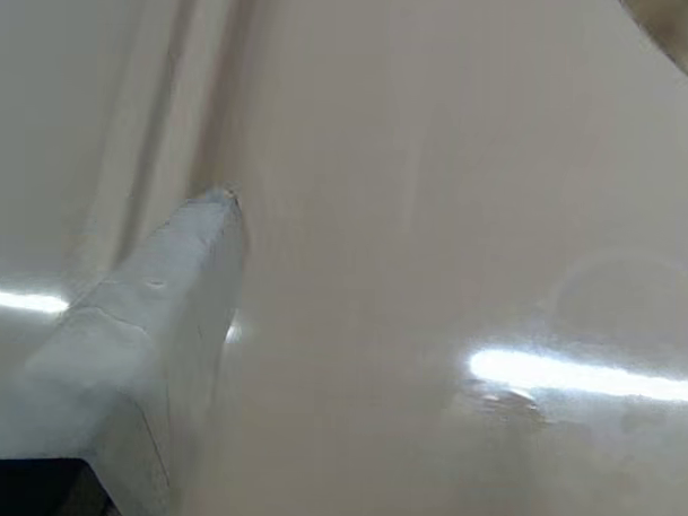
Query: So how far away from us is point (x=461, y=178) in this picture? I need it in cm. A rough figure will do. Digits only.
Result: 30
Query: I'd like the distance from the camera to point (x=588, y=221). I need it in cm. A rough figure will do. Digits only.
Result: 29
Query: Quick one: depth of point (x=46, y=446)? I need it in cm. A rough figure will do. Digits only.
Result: 8
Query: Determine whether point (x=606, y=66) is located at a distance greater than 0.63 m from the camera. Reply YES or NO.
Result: NO
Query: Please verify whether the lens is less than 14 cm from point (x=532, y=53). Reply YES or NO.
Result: NO
